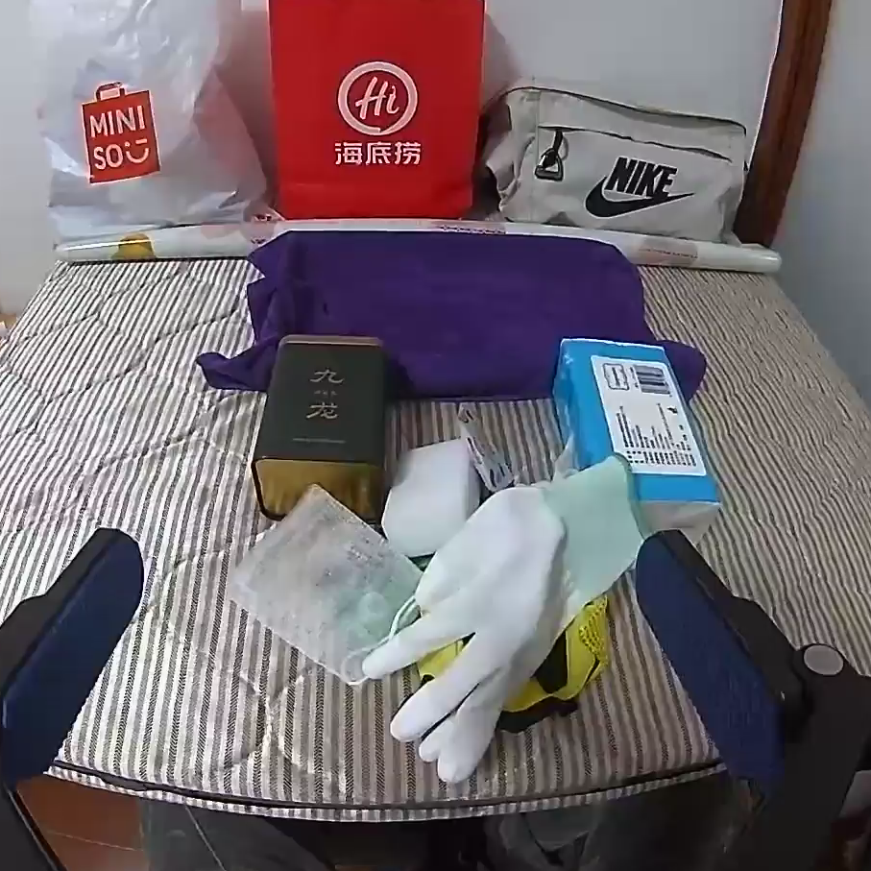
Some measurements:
A gripper starting at the camera moves straight at a fixed speed. Which of the blue tissue pack or the rolled poster takes less time to reach?
=> The blue tissue pack.
Relative to the rolled poster, is steering to the right a move toward or away from it?
=> Toward.
When grasped by the same hand, would the dark tin @ (319, 423) stick out less far from the fingers than the white Miniso bag @ (131, 102)?
=> Yes.
If this image were mirrored left-to-right, would the rolled poster then be to the left or right of the white glove?
=> Left.
Placing a thin print of this photo face up on a lightbox and looking down, which side would the white Miniso bag @ (131, 102) appear on: right or left?
=> Left.
